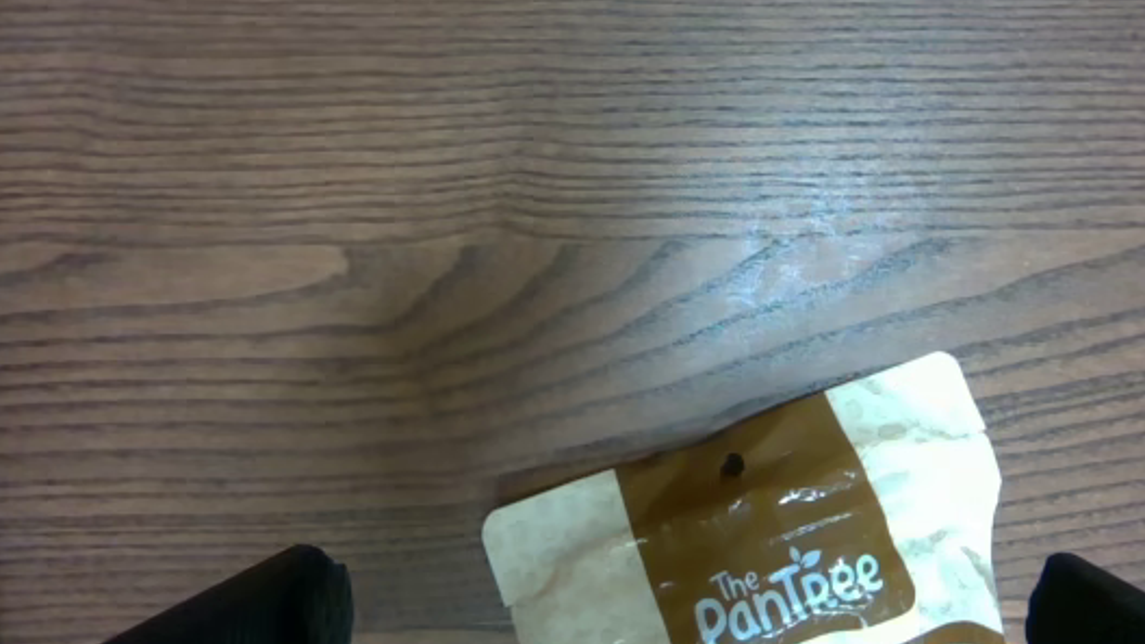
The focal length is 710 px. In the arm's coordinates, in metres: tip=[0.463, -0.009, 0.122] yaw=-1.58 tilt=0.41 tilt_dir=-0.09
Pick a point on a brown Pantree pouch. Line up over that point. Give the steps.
Brown Pantree pouch: at (781, 577)
Where the gripper would land: (657, 430)
Gap right in the image: about 0.035 m
Gap up in the image: about -0.038 m
Image right, in the arm's axes = (cos(yaw), sin(yaw)) = (cos(-1.58), sin(-1.58)) = (-0.009, -1.000)
Image up, in the arm's axes = (-sin(yaw), cos(yaw)) = (1.000, -0.009)
Move = gap right * image right + gap up * image up = 0.035 * (-0.009, -1.000) + (-0.038) * (1.000, -0.009) = (-0.038, -0.035) m
Goal = tip + move = (0.463, -0.009) + (-0.038, -0.035) = (0.425, -0.044) m
Distance to move = sqrt((-0.038)^2 + (-0.035)^2) = 0.052 m
Lined up before moving (within 0.02 m)? 0.052 >= 0.02, so no
